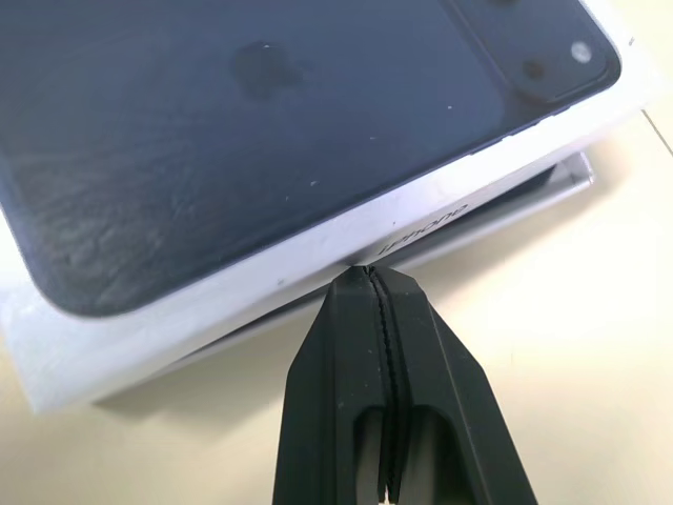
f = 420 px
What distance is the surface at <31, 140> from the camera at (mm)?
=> About 84 millimetres.
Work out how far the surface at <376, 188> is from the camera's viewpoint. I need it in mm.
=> About 95 millimetres.
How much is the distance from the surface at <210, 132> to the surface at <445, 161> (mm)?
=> About 55 millimetres.
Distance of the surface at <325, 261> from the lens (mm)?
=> About 89 millimetres.
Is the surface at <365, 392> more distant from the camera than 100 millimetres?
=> Nope.
